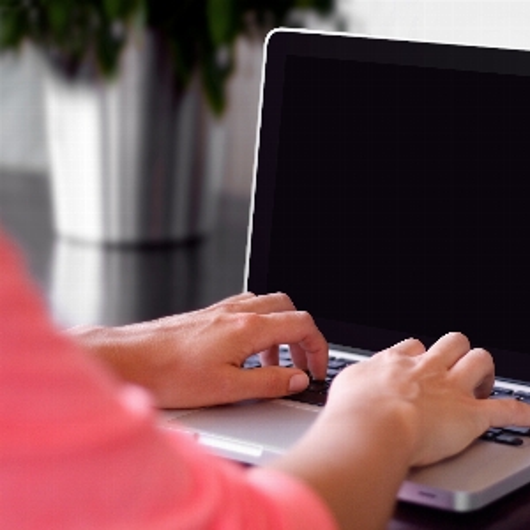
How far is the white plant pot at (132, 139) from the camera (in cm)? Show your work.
Endpoints: (135, 34), (135, 244)
Actual span ≈ 21.8 cm
Span in pixels = 244 - 34 = 210 px
Focal length ≈ 2140 px
Depth = focal length · actual span / span in pixels = 2140 · 21.8 / 210 = 222.2 cm
